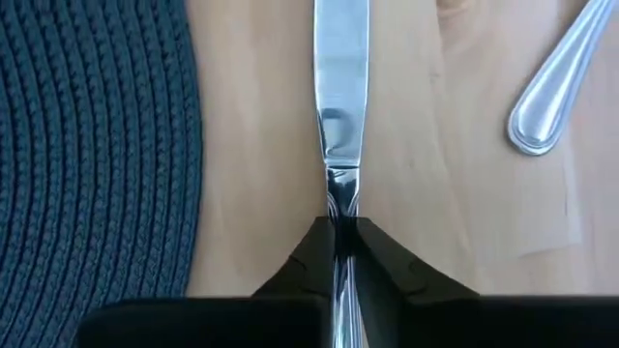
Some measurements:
How far are the silver knife located at (340, 97) and the surface at (542, 130) from each other? (in millimeters) Use a full sentence.
As the crow flies, the silver knife located at (340, 97) to the surface at (542, 130) is 75 millimetres.

How far are the surface at (143, 22) and the surface at (134, 107) from each other? (in millimeters) Use a full sentence.
As the crow flies, the surface at (143, 22) to the surface at (134, 107) is 28 millimetres.

How far are the surface at (387, 76) and the surface at (449, 43) from each other? (in millimeters) Use a full sentence.
As the crow flies, the surface at (387, 76) to the surface at (449, 43) is 26 millimetres.

How far are the surface at (478, 90) and the surface at (421, 256) from each other? (in millimeters) Use a full sentence.
As the crow flies, the surface at (478, 90) to the surface at (421, 256) is 63 millimetres.

Tell me if the surface at (143, 22) is nearer to the camera than 73 millimetres. (yes/no)
No

What's the depth of the surface at (449, 43) in this frame? (in millimeters) Use a full sentence.
The surface at (449, 43) is at a depth of 109 millimetres.

